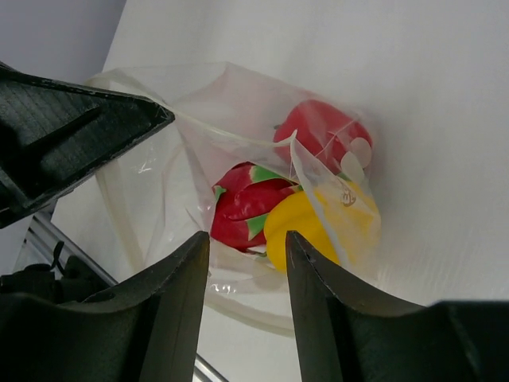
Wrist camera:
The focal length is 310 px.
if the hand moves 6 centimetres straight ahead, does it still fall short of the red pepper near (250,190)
yes
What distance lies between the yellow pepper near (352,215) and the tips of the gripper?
~12.1 centimetres
